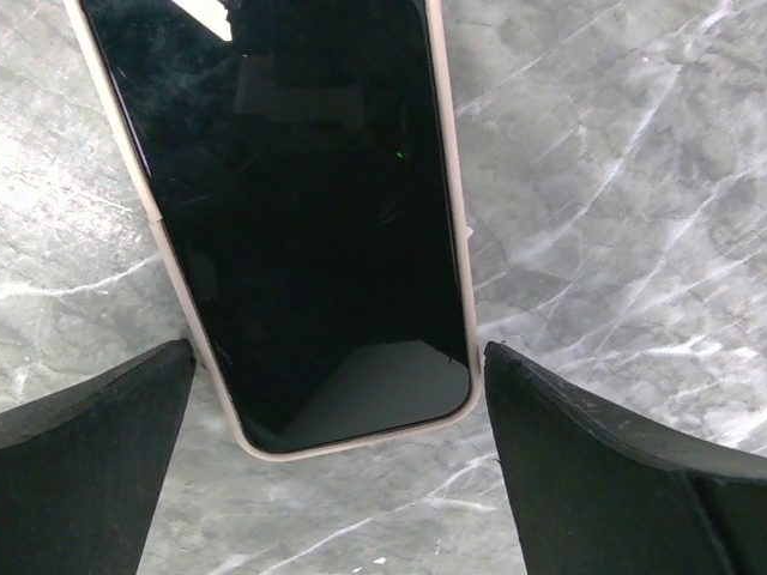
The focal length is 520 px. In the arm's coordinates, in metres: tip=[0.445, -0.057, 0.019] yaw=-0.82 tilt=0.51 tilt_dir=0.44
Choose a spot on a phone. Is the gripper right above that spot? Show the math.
Phone: at (277, 98)
Going straight down, the gripper lands at: (334, 351)
Gap right in the picture ≈ -0.013 m
Gap up in the picture ≈ 0.068 m
Picture right, in the arm's axes = (cos(yaw), sin(yaw)) = (cos(-0.82), sin(-0.82)) = (0.682, -0.731)
Picture up, in the arm's axes = (-sin(yaw), cos(yaw)) = (0.731, 0.682)
Move = gap right × picture right + gap up × picture up = -0.013 × (0.682, -0.731) + 0.068 × (0.731, 0.682) = (0.041, 0.056) m
Goal = tip + move = (0.445, -0.057) + (0.041, 0.056) = (0.486, -0.001) m
Distance to move = √(0.041² + 0.056²) = 0.069 m
Lined up (within 0.02 m)? 0.069 ≥ 0.02, so no
